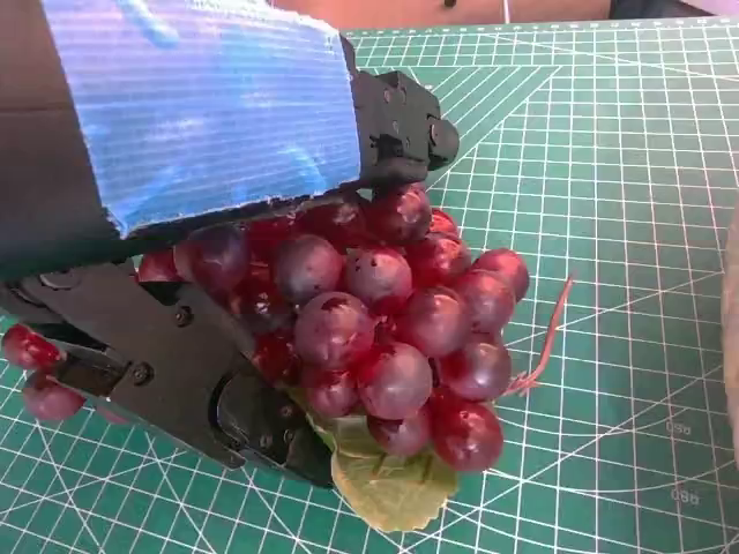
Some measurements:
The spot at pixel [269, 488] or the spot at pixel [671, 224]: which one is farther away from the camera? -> the spot at pixel [671, 224]
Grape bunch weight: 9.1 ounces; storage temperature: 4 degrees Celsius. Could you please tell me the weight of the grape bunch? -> 9.1 ounces
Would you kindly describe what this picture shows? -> A black robotic gripper with blue tape on it is positioned at a bunch of red grapes with a green leaf, on a green cutting mat with white grid lines.
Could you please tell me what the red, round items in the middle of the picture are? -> They are a bunch of red grapes.
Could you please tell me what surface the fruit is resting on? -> The fruit is on a green mat with white grid lines.
